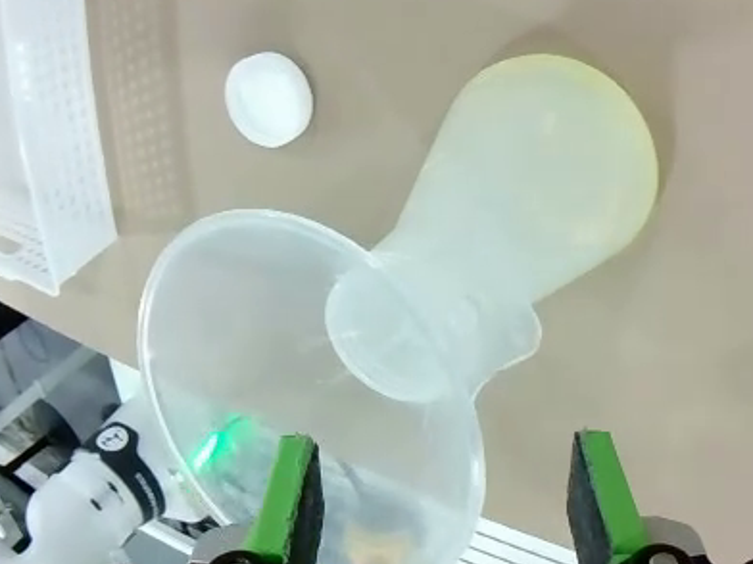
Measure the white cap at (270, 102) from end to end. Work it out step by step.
Real size ~ 5.4 cm
Endpoints: (247, 56), (290, 141)
Size in the image = sqrt((290 - 247)**2 + (141 - 56)**2) = 95 px
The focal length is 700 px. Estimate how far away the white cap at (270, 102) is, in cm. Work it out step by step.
Depth = focal length * real size / size in the image = 700 * 5.4 / 95 = 39.8 cm
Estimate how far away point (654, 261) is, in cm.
32.9
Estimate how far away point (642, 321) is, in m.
0.347
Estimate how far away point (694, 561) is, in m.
0.105
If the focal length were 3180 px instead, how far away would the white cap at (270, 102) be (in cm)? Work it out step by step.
Depth = focal length * real size / size in the image = 3180 * 5.4 / 95 = 180.8 cm
